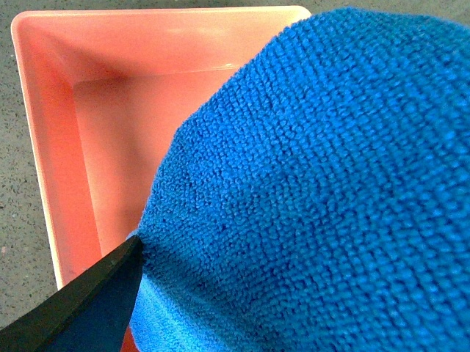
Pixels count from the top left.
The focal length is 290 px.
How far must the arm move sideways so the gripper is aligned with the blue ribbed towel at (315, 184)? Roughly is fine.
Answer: 1 cm to the right
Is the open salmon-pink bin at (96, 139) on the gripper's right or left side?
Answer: left
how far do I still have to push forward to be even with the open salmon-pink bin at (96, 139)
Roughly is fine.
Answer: approximately 20 cm
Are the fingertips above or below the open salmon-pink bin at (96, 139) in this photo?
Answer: below
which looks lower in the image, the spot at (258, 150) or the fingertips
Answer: the fingertips
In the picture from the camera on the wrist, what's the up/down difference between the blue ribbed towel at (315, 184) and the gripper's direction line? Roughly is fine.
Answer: 4 cm up
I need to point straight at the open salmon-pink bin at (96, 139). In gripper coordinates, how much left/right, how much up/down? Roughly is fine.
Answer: 15 cm to the left, then 4 cm down
